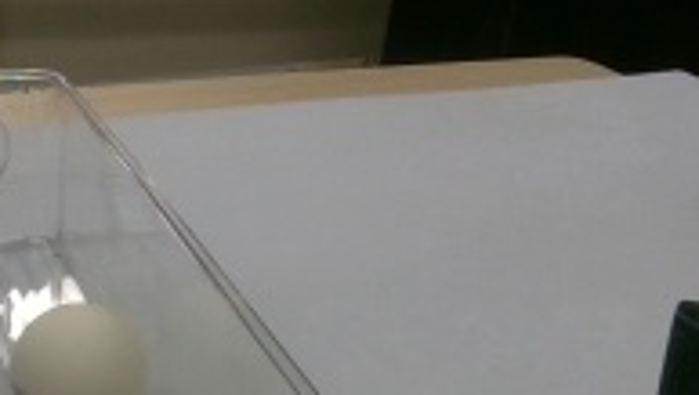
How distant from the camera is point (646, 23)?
131.2 cm

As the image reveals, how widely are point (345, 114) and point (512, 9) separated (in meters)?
1.136

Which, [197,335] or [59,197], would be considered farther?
[59,197]

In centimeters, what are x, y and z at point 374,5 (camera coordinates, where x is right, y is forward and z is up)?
(4.8, 192.0, 43.9)

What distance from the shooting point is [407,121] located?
0.517 m

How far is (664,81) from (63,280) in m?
0.552

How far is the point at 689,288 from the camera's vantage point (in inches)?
15.49

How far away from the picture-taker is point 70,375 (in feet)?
0.697

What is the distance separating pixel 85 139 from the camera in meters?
0.266

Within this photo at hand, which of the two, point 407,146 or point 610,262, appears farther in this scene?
point 407,146

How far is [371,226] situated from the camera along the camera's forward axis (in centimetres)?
38.4

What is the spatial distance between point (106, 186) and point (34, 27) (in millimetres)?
1367

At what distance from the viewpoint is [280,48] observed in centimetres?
181.7

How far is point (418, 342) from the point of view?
309mm

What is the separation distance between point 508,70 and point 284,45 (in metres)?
1.159

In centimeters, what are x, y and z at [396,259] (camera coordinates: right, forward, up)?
(2.0, 36.4, -2.8)

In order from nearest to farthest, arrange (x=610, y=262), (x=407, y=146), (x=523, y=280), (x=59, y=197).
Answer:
(x=59, y=197)
(x=523, y=280)
(x=610, y=262)
(x=407, y=146)

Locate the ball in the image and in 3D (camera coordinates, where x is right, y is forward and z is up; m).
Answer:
(77, 371), at (-0.078, 0.213, -0.050)
